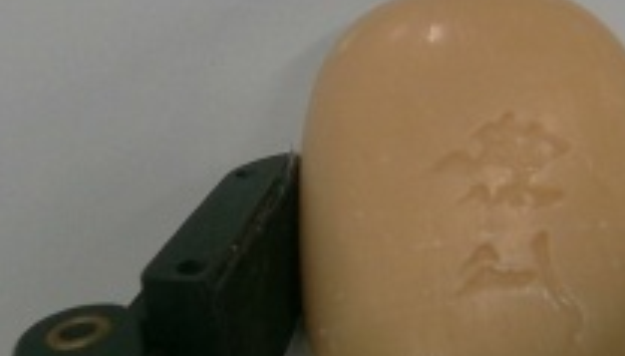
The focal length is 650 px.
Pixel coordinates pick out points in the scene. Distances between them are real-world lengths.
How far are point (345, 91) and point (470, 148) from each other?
2.1 cm

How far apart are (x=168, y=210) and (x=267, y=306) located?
43 millimetres

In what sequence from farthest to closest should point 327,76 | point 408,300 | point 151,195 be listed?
point 151,195 → point 327,76 → point 408,300

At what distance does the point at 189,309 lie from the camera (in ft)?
0.226

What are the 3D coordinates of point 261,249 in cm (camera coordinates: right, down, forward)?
(-0.6, 0.8, 7.9)

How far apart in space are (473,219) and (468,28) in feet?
0.096

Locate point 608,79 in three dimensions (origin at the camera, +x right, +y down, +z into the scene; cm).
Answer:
(4.0, -1.3, 8.2)

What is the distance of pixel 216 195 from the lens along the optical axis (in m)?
0.086

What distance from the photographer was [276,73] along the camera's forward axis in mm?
126

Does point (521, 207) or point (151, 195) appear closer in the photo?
point (521, 207)

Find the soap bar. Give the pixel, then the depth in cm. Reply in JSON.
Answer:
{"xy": [515, 264], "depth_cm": 7.1}

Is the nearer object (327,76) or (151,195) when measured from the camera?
(327,76)

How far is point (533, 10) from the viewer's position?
0.089 metres

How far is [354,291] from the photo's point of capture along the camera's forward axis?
3.01 inches

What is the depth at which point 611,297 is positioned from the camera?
0.226 feet

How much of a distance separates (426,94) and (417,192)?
0.014m

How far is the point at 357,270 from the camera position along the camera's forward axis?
7.7 centimetres

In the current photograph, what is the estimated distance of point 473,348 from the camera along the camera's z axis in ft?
0.225
